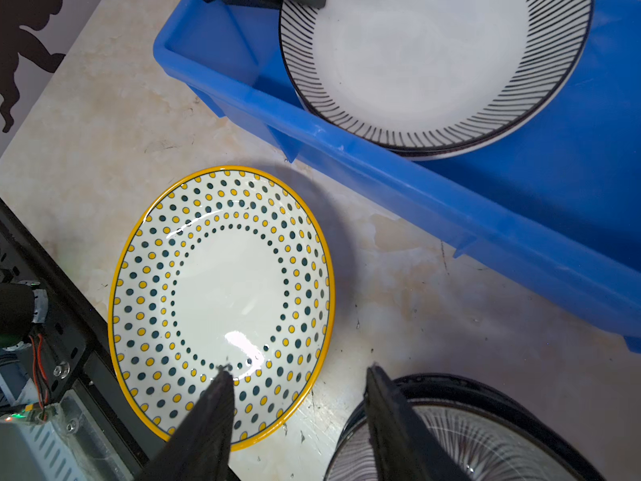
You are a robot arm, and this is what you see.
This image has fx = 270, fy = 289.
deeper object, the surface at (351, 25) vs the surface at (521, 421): surface at (351, 25)
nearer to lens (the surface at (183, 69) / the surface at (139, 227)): surface at (183, 69)
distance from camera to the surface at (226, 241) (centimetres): 25.2
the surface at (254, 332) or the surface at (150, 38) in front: surface at (254, 332)
